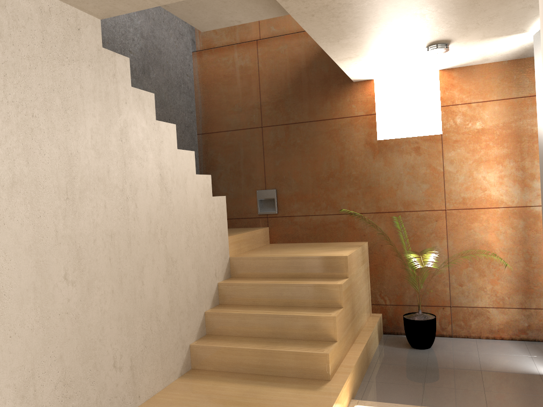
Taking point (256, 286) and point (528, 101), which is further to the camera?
point (528, 101)

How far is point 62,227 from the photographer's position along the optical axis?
7.93ft

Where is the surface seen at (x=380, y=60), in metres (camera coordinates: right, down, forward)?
(0.92, -1.20, 4.03)

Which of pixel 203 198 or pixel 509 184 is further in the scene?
pixel 509 184

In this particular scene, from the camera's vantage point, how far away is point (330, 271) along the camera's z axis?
12.7 ft

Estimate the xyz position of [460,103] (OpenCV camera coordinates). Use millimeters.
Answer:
(1749, -927, 4412)

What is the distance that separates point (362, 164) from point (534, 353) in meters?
2.23

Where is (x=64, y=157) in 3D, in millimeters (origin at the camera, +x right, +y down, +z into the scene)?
(-1067, -237, 2454)

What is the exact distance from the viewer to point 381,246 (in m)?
4.71

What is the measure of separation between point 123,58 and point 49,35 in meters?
0.58

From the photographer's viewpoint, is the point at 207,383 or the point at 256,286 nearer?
the point at 207,383

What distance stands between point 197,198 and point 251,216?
153cm

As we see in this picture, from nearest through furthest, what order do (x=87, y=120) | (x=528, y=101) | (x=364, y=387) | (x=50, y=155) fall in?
(x=50, y=155)
(x=87, y=120)
(x=364, y=387)
(x=528, y=101)

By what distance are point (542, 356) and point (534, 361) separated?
140mm

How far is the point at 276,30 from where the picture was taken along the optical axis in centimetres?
512

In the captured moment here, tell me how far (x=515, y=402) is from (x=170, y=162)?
2822mm

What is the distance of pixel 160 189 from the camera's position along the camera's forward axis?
3.25 metres

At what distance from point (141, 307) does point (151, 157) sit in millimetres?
983

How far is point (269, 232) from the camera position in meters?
5.13

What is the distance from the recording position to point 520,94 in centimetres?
424

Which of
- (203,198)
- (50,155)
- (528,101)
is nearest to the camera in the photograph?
(50,155)

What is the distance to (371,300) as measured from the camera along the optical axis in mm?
4770

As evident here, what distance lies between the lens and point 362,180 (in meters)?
4.76
